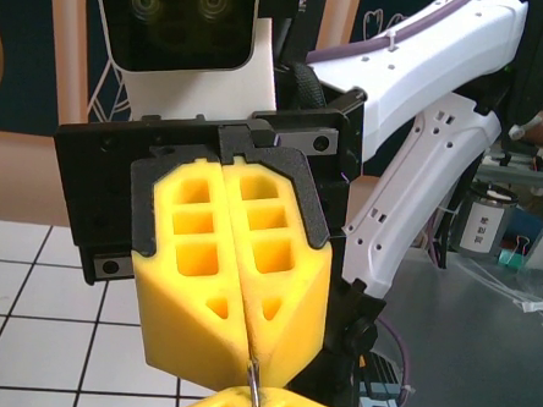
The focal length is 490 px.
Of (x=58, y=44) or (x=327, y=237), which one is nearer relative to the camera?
(x=327, y=237)

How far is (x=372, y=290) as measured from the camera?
443mm

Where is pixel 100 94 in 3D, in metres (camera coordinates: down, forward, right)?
(-0.155, 0.686, -0.243)

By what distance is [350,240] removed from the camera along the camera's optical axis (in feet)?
1.509

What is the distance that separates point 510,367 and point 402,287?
0.175m

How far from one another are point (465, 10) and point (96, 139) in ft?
1.017

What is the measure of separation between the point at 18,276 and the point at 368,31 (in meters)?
0.570

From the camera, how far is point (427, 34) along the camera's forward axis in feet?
1.140

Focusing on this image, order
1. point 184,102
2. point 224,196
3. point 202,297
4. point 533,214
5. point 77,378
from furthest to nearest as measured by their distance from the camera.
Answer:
point 533,214, point 77,378, point 184,102, point 224,196, point 202,297

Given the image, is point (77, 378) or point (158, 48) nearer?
point (158, 48)

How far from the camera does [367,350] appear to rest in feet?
1.532

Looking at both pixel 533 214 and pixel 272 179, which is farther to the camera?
pixel 533 214

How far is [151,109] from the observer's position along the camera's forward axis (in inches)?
7.05

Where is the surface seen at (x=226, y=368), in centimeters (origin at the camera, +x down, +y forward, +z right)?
(3.6, 10.4, -1.0)

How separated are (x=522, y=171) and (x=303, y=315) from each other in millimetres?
1038

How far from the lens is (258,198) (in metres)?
0.143

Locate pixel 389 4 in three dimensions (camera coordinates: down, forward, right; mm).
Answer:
(-266, 675, 158)

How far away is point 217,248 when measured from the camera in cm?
11.8

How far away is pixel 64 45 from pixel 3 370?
16.70 inches

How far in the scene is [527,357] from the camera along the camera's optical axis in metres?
0.644

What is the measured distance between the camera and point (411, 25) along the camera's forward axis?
345 mm

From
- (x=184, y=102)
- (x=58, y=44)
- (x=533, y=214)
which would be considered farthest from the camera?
(x=533, y=214)

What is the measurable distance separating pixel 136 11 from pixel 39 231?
24.69 inches
